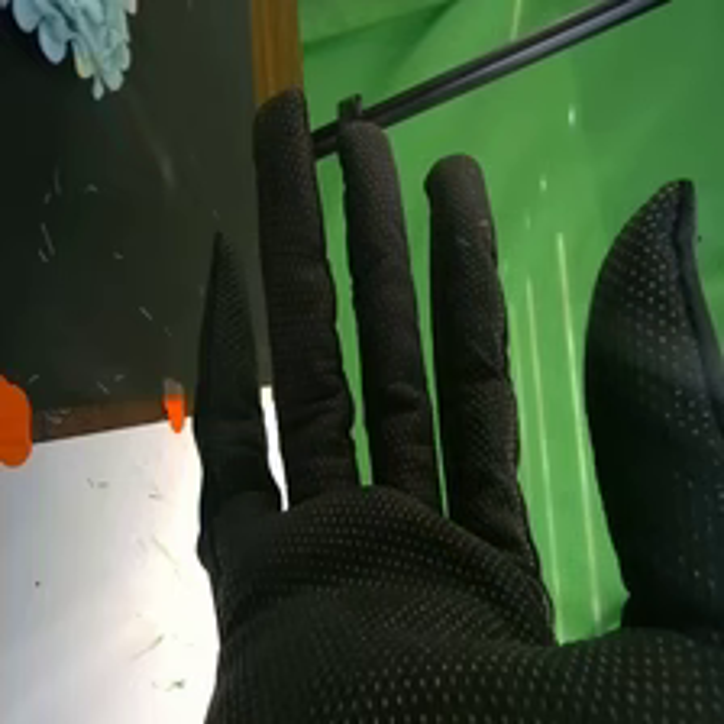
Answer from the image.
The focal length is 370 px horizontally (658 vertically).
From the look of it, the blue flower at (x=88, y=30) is 16.7 centimetres from the camera.
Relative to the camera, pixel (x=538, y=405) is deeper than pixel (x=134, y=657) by 94.9 centimetres.
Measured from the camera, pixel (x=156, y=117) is 22.2 centimetres away.
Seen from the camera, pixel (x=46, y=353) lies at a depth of 14.9 centimetres.
